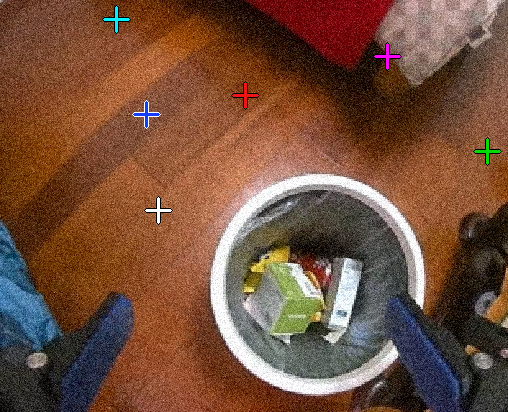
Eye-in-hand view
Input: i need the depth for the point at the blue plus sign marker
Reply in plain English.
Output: The depth of the point at the blue plus sign marker is 68.0 centimeters.
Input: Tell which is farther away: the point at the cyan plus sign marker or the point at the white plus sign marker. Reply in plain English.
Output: Comparing the point at the cyan plus sign marker with the point at the white plus sign marker, the object at greater depth is the point at the cyan plus sign marker.
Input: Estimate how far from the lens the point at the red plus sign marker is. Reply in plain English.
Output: The z-distance from the camera to the point at the red plus sign marker is 71.2 centimeters.
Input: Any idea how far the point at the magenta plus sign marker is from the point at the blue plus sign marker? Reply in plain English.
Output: Going straight from the point at the magenta plus sign marker to the point at the blue plus sign marker covers 59.8 centimeters.
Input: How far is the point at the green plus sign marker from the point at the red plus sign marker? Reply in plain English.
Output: A straight line from the point at the green plus sign marker to the point at the red plus sign marker would be 73.1 centimeters long.
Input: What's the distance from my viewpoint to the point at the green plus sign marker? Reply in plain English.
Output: The point at the green plus sign marker sits 73.1 centimeters from the camera.
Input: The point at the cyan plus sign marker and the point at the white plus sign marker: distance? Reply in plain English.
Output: Between the point at the cyan plus sign marker and the point at the white plus sign marker, the distance is 66.9 centimeters.
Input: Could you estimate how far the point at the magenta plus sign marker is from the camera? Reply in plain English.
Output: The point at the magenta plus sign marker has a depth from the camera of 64.1 centimeters.
